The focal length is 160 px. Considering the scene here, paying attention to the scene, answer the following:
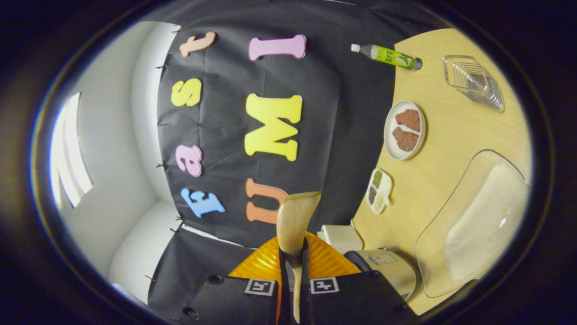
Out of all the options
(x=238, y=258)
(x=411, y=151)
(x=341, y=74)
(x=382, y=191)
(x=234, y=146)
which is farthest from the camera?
(x=238, y=258)

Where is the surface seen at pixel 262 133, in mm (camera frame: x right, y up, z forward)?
(-130, 169, 793)

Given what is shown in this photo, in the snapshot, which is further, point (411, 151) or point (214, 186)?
point (214, 186)

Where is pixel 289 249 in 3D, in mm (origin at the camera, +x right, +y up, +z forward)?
(0, -73, 103)

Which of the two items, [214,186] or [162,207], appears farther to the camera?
[162,207]

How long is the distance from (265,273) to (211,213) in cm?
112.9

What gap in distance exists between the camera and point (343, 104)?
0.643 meters

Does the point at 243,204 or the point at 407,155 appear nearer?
the point at 407,155

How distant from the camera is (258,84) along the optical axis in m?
0.695

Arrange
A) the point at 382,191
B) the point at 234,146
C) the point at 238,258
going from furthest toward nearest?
the point at 238,258 → the point at 234,146 → the point at 382,191

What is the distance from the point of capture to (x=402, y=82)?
16.09 inches

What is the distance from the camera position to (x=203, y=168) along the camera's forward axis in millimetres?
938

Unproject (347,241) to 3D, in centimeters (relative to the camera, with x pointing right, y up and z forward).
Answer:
(23.4, -35.5, 53.4)

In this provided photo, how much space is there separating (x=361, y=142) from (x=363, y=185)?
251 mm

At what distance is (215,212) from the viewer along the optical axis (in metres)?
1.002

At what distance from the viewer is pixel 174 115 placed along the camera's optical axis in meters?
0.843

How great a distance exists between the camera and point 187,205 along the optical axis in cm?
102.9

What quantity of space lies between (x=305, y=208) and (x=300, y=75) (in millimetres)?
716

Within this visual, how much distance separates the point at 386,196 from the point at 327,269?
512 millimetres

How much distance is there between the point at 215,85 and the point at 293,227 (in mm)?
925

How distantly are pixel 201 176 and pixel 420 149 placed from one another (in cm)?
115.0

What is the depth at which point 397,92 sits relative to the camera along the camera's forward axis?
45.5cm

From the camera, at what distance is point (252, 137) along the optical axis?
812 mm
